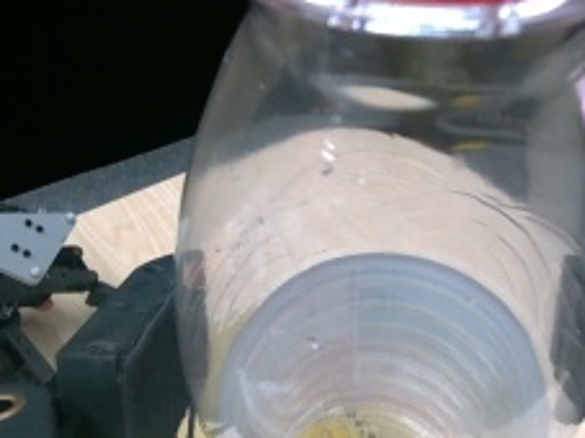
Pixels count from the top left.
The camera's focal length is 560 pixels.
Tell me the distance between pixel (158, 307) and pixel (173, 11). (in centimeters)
82.8
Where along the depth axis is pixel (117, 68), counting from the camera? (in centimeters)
82.8
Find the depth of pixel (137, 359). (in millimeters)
70
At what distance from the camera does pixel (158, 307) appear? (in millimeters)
79
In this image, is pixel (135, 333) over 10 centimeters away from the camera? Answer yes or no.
no
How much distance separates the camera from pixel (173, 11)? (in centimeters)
83.2
